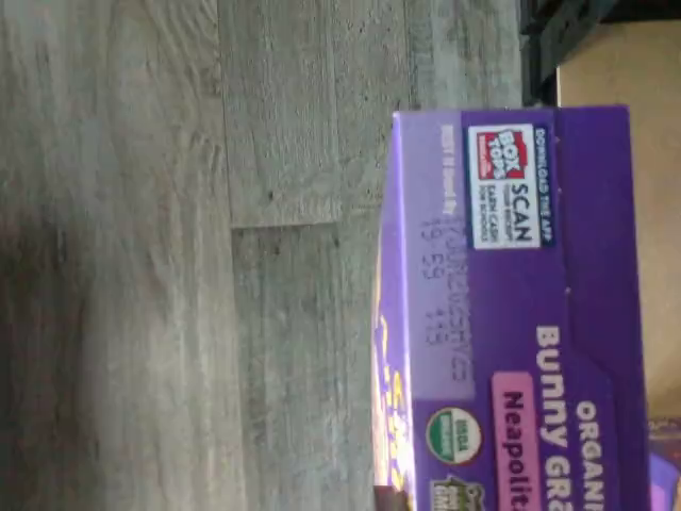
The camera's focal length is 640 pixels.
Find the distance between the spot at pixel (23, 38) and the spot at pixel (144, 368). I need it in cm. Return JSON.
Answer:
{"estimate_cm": 27}
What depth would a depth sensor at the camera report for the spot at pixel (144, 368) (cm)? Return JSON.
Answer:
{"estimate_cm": 49}
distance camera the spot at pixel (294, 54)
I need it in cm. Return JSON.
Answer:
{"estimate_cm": 49}
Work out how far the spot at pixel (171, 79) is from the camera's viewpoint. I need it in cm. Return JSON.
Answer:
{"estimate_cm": 49}
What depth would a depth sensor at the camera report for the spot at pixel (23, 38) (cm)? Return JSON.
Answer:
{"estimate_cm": 49}
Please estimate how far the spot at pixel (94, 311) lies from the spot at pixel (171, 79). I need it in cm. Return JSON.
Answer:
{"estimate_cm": 19}
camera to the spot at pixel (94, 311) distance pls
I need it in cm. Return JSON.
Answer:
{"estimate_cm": 49}
